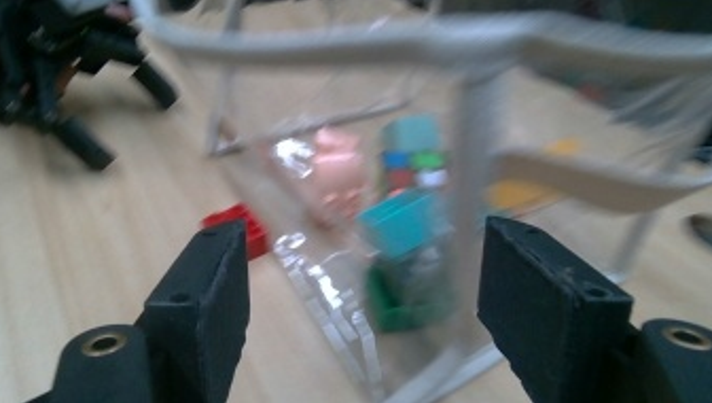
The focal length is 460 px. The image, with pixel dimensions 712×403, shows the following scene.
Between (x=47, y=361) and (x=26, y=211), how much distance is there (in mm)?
122

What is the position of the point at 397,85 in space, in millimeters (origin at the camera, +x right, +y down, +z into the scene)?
(42, -120, 487)

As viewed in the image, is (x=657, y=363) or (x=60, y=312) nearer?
(x=657, y=363)

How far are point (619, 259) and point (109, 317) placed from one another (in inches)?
12.32

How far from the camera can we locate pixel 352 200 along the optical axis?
1.015ft

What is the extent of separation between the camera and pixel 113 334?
0.210 feet

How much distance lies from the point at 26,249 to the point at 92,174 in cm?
7.6

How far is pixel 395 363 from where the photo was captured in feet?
0.81

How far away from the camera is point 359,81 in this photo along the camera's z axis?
487 mm

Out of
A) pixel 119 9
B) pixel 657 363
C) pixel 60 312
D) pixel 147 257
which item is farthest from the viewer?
pixel 119 9

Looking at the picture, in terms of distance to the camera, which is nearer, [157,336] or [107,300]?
[157,336]

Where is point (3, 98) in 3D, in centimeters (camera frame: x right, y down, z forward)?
(-22.5, -6.6, 28.1)

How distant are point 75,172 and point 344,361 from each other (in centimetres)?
24.1

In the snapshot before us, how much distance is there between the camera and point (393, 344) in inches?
10.04

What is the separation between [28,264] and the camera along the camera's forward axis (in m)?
0.26

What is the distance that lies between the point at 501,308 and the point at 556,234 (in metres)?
0.28

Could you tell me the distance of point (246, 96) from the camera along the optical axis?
0.44m

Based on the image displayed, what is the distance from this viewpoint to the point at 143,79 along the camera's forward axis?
0.38m

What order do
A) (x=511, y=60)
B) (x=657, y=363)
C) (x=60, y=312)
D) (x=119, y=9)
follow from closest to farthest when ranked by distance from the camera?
(x=657, y=363) → (x=511, y=60) → (x=60, y=312) → (x=119, y=9)

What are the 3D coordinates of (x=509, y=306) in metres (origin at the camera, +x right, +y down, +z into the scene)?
(0.029, 0.020, 0.089)

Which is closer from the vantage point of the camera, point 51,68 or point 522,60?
point 522,60

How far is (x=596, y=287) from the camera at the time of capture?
73mm

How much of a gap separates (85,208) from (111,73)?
7.92 inches
